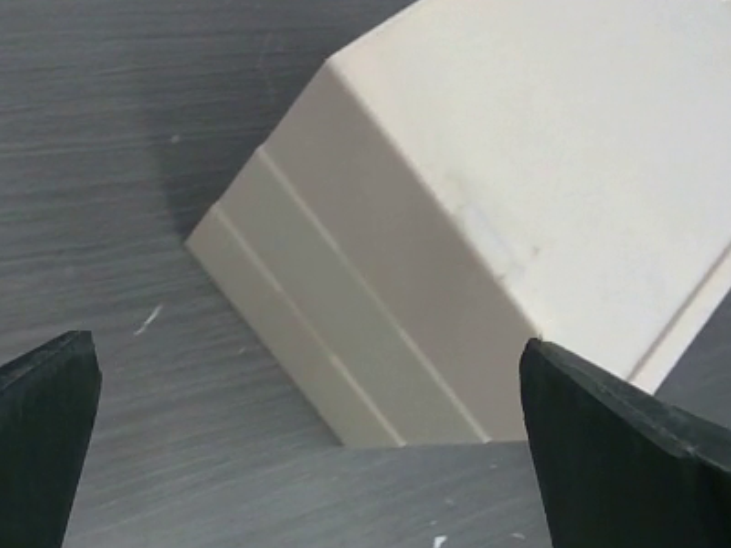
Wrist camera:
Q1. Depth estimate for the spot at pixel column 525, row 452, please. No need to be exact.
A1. 0.53m.

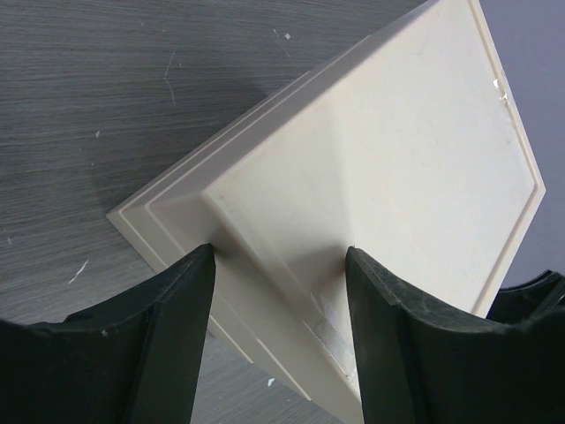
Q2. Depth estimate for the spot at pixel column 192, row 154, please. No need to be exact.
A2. 0.34m.

